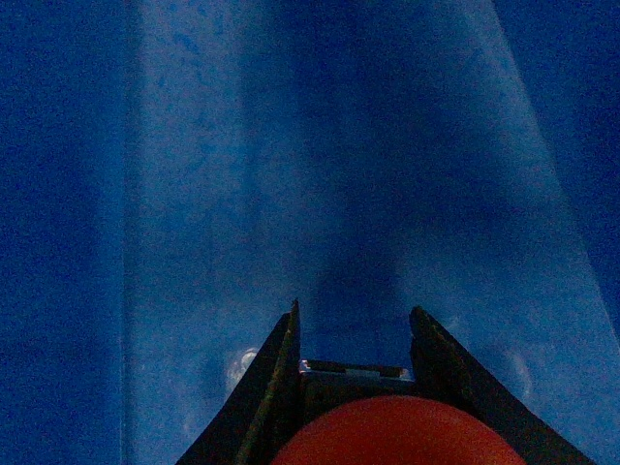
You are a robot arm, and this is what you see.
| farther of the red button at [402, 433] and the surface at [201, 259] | surface at [201, 259] |
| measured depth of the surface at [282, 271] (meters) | 0.242 |
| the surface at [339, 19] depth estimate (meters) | 0.307 |
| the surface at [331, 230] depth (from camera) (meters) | 0.250 |
